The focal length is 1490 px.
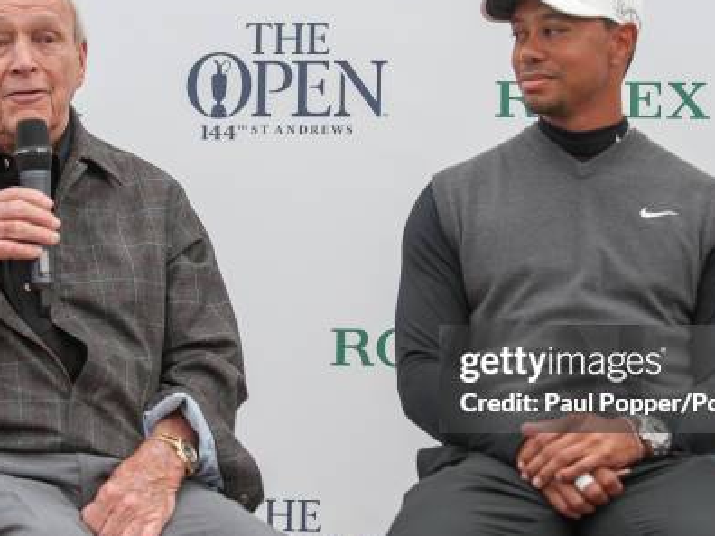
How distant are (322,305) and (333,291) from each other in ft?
0.17

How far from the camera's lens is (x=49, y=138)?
2.87 metres

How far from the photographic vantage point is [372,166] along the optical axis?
4222 millimetres

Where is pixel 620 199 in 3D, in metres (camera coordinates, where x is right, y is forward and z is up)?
(0.54, 3.06, 0.14)

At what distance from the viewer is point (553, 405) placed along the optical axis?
292cm

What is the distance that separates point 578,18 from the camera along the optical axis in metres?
3.14

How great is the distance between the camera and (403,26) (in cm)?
423

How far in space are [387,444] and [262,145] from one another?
0.92 metres

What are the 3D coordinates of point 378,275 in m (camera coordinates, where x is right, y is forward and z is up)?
(0.06, 4.21, -0.02)

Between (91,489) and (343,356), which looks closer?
(91,489)

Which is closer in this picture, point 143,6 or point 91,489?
point 91,489

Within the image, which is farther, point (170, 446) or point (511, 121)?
point (511, 121)

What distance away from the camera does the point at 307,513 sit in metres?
4.18

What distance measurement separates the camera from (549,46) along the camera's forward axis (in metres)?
3.15

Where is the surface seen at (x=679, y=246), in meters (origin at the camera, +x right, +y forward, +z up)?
(0.65, 3.01, 0.04)

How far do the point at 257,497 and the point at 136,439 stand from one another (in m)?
0.29

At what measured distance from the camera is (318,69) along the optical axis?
4250 mm

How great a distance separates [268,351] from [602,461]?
62.4 inches

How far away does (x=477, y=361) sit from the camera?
9.80 feet

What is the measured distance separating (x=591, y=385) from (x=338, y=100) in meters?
1.57

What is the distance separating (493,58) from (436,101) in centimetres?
21
